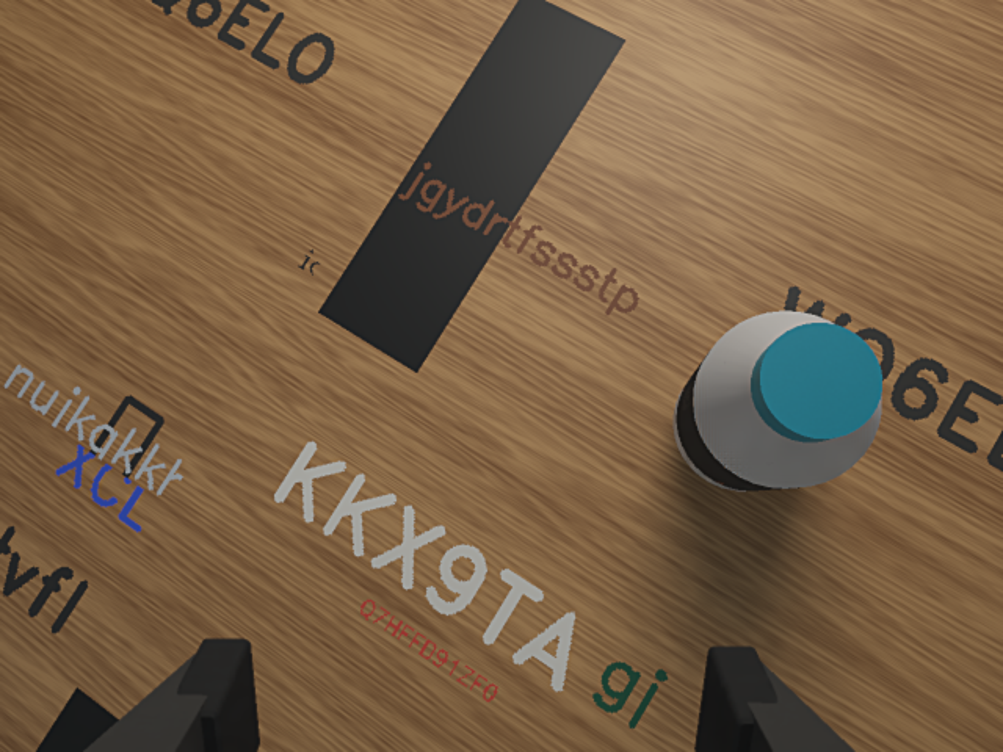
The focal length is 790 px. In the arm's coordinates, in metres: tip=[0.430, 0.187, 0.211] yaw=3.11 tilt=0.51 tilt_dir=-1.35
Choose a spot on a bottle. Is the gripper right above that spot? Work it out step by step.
Bottle: at (779, 404)
Spot straight below the gripper: (556, 571)
Offset right in the picture ~ 0.062 m
Offset up in the picture ~ 0.053 m
Picture right, in the arm's axes = (cos(yaw), sin(yaw)) = (cos(3.11), sin(3.11)) = (-1.000, 0.032)
Picture up, in the arm's axes = (-sin(yaw), cos(yaw)) = (-0.032, -1.000)
Move = offset right * picture right + offset up * picture up = 0.062 * (-1.000, 0.032) + 0.053 * (-0.032, -1.000) = (-0.064, -0.051) m
Target = tip + move = (0.430, 0.187) + (-0.064, -0.051) = (0.366, 0.136) m
Length of the move = sqrt((-0.064)**2 + (-0.051)**2) = 0.082 m
Lined up (within 0.02 m)? 0.082 >= 0.02, so no
